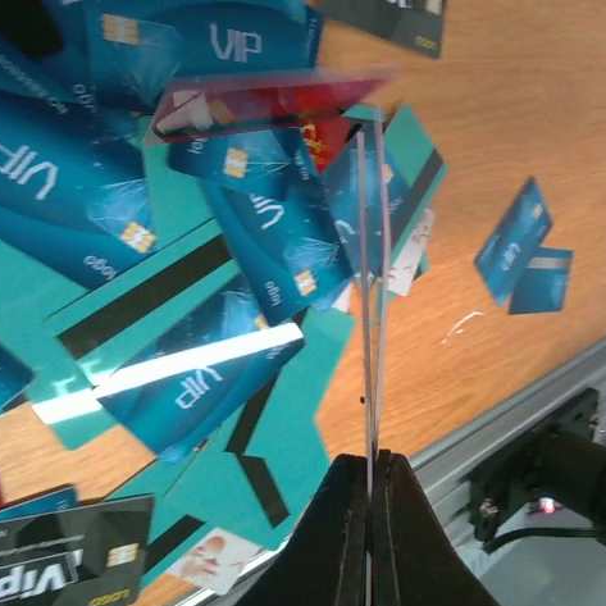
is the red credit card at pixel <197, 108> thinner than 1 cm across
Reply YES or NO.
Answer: NO.
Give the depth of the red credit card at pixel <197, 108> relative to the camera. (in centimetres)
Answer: 19.2 cm.
